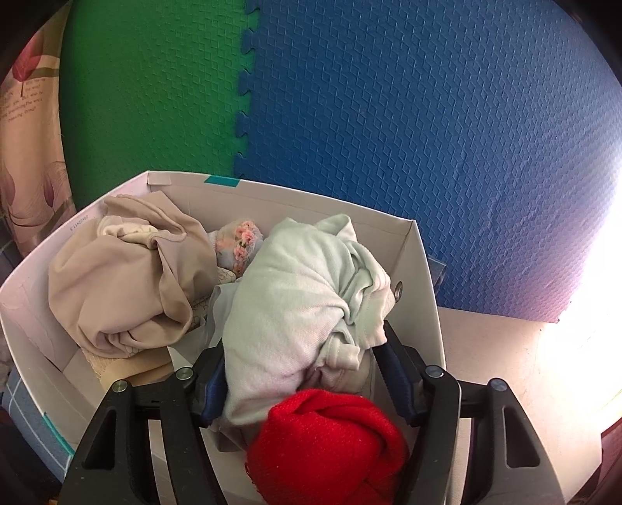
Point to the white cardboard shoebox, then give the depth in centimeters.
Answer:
(418, 280), 15.2 centimeters

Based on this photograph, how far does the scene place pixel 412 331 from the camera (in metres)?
0.136

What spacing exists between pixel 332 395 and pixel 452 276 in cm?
47.2

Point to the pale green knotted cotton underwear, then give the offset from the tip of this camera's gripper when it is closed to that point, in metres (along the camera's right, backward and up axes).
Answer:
[299,307], offset (-0.005, 0.047, 0.022)

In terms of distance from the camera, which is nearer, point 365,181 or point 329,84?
point 329,84

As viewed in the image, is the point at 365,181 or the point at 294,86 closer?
the point at 294,86

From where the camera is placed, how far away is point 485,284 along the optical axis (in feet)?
1.412

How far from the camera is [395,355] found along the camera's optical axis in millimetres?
84

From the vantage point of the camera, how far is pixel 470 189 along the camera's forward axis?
33.1 cm

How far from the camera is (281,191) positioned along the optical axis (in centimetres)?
20.2

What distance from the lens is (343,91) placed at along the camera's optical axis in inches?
10.90

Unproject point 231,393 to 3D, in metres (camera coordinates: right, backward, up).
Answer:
(-0.028, -0.075, -0.047)

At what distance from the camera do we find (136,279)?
11.1 cm

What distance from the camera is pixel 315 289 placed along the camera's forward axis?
88mm

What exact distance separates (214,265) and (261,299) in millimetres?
86

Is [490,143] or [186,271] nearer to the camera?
[186,271]

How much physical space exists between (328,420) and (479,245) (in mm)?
474

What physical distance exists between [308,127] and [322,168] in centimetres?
7.0

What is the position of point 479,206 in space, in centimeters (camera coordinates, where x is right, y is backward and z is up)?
(30.5, -34.4, 10.3)
